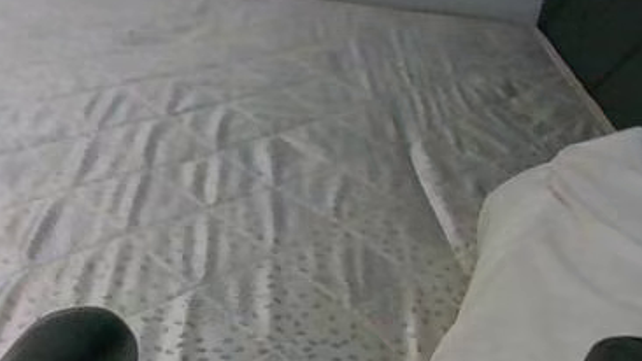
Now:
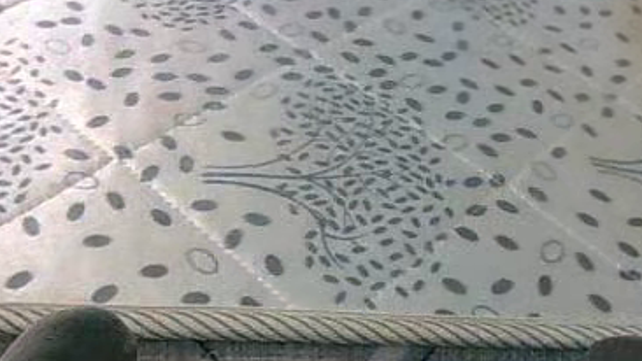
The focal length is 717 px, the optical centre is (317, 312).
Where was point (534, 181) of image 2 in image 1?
out of view
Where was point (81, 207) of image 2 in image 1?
out of view
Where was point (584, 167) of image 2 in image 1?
out of view
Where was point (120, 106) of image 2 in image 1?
out of view
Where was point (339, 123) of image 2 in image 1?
out of view
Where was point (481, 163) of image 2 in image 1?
out of view
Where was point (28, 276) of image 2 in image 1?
out of view
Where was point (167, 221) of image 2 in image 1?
out of view
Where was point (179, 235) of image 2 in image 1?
out of view
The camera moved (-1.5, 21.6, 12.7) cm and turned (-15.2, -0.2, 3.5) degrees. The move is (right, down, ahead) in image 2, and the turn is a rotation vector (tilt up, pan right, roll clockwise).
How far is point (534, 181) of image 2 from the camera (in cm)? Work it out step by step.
Same point in image 1: out of view, so can't triangulate
Estimated depth ~ 28.4 cm
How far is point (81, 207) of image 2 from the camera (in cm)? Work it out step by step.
Same point in image 1: out of view, so can't triangulate
Estimated depth ~ 24.9 cm
